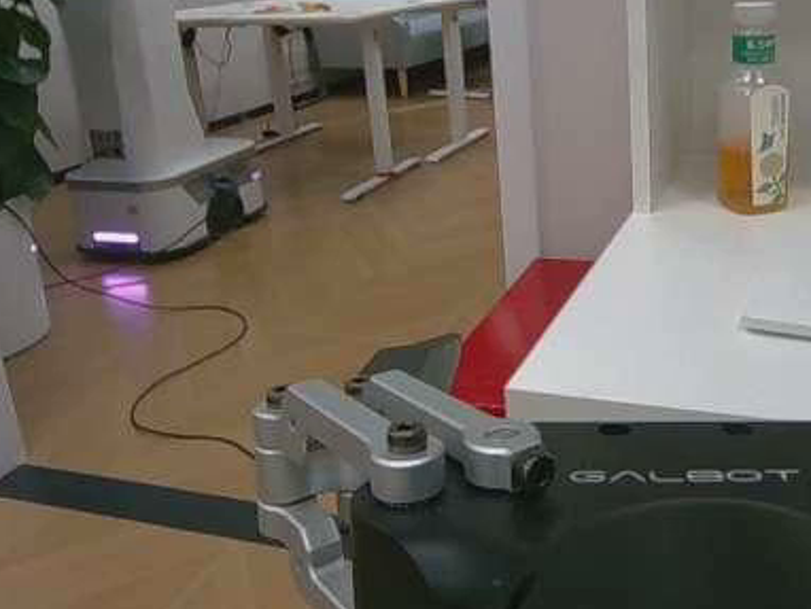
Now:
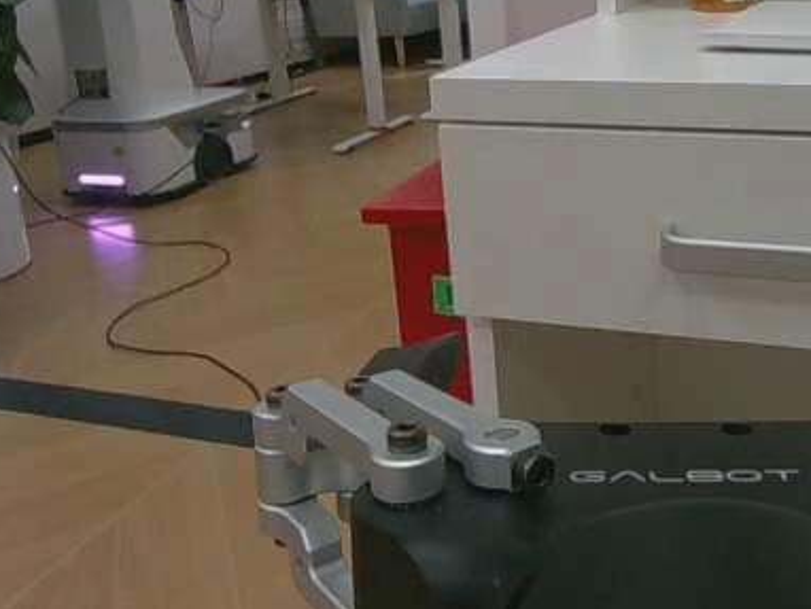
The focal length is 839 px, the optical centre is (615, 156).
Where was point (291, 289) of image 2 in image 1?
[310, 363]
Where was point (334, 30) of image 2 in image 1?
[337, 62]
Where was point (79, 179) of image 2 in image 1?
[93, 236]
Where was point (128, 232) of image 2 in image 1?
[143, 295]
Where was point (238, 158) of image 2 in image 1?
[249, 209]
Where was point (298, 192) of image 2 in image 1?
[309, 247]
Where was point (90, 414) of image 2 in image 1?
[121, 509]
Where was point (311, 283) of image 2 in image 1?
[328, 355]
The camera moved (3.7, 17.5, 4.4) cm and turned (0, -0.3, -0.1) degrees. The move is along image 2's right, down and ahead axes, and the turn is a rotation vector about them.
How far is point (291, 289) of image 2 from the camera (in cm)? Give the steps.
Match in image 1: (310, 363)
Lens distortion: small
Without the rotation = (310, 363) rotated by (0, 0.3, 0.1) degrees = (315, 362)
Disparity in y = 362 - 289 = 73 px
Pixels from centre = 362 - 156 = 206 px
Depth = (focal length * move down - pixels from centre * move ahead) / disparity = (839 * 17.5 - 206 * 4.4) / 73 = (14682.5 - 906.4) / 73 = 13776.1 / 73 = 188.7 cm
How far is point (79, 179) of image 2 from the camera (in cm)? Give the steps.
Match in image 1: (93, 236)
Lens distortion: small
Without the rotation = (93, 236) rotated by (0, 0.3, 0.1) degrees = (99, 235)
Disparity in y = 235 - 179 = 56 px
Pixels from centre = 235 - 156 = 79 px
Depth = (focal length * move down - pixels from centre * move ahead) / disparity = (839 * 17.5 - 79 * 4.4) / 56 = (14682.5 - 347.6) / 56 = 14334.9 / 56 = 256.0 cm
